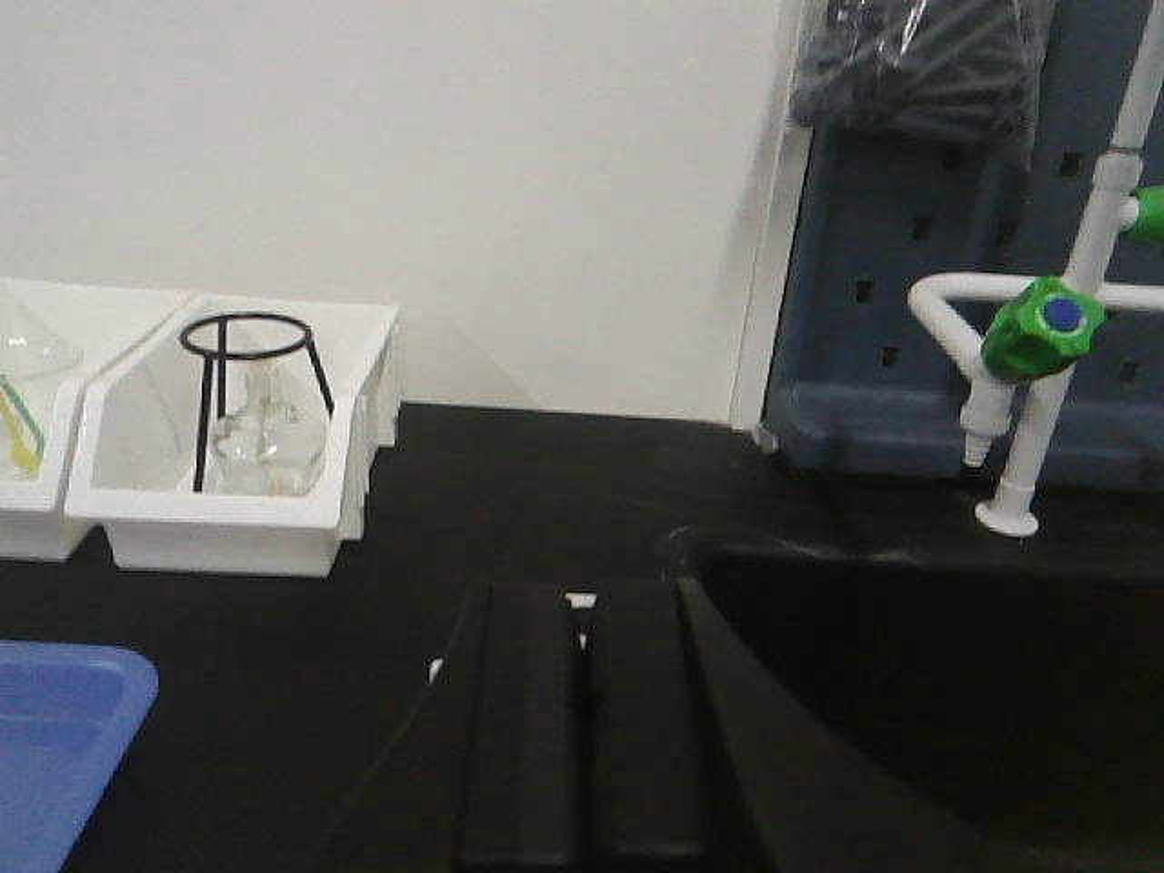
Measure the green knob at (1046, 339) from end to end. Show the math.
Physical size ≈ 4.0 cm
Opposite edges: (1013, 298), (1068, 366)
Size in pixels = √((1068 - 1013)² + (366 - 298)²) = 87 px
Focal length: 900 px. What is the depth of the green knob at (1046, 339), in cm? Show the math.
Distance from the camera = focal length × physical size / size in pixels = 900 × 4.0 / 87 = 41.4 cm
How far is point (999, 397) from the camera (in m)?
0.47
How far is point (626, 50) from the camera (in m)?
0.69
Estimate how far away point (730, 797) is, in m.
0.08
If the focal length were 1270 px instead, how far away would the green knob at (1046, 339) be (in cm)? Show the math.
Distance from the camera = focal length × physical size / size in pixels = 1270 × 4.0 / 87 = 58.4 cm
